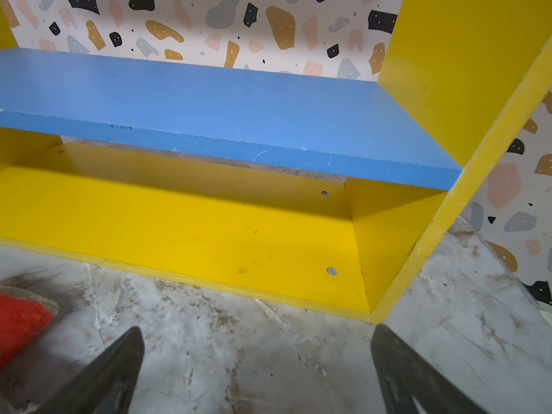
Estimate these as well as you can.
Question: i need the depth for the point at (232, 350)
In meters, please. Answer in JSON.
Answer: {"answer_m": 0.182}

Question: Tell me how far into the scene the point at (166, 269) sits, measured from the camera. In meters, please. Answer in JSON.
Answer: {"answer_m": 0.216}

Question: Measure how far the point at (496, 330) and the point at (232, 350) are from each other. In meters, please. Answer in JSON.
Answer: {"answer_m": 0.234}

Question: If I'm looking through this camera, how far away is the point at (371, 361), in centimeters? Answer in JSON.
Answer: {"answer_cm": 18.9}

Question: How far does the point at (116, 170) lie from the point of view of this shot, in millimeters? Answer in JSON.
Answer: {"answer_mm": 326}

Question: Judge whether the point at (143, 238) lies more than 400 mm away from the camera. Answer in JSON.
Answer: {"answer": false}

